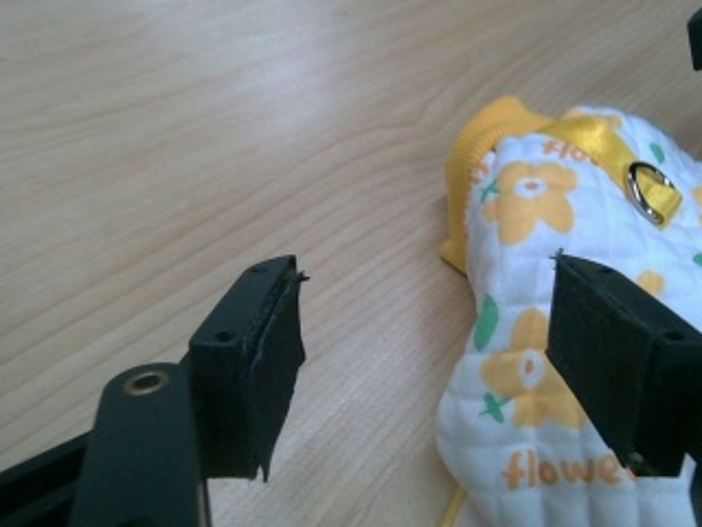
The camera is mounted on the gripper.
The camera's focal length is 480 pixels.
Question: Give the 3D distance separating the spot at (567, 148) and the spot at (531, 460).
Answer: 0.09 m

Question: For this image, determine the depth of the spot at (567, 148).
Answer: 0.14 m

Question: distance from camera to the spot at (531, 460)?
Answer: 0.12 m

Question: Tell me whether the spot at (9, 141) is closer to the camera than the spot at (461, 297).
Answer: no

